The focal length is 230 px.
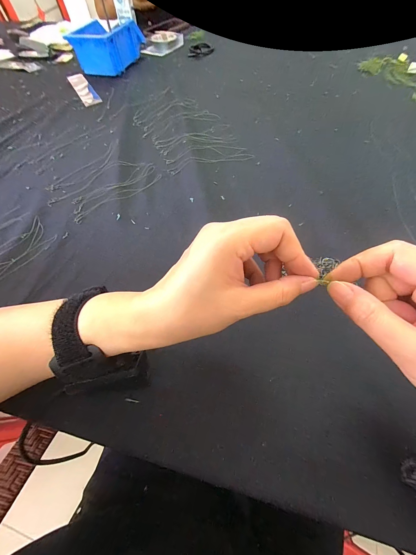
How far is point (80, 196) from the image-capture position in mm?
378

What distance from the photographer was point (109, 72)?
598mm

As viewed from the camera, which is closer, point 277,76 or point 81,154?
point 81,154

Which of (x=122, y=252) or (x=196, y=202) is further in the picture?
(x=196, y=202)

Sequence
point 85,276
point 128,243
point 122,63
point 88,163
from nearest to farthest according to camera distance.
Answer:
point 85,276 → point 128,243 → point 88,163 → point 122,63

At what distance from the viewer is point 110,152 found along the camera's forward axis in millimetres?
435

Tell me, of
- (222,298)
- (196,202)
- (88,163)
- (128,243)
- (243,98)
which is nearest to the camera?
(222,298)

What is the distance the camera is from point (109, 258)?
1.027ft

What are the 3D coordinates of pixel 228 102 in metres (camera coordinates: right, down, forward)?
(0.047, -0.400, 0.525)

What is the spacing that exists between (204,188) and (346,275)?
284 millimetres

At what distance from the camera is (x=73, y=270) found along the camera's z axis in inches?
11.99

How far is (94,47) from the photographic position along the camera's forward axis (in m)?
0.57

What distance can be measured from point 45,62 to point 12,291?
78.8 centimetres

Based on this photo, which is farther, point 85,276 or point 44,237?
point 44,237

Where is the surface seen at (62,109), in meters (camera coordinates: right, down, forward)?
(-0.338, -0.389, 0.532)

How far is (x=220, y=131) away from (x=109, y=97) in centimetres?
31.5

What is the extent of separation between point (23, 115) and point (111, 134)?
0.26 meters

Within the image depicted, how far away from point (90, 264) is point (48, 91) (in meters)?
0.59

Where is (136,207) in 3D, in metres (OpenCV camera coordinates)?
(-0.113, -0.111, 0.364)

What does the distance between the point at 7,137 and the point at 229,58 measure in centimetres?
59.3

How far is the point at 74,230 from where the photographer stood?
0.34 m

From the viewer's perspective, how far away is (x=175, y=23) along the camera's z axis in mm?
842

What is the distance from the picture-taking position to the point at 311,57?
60.9cm
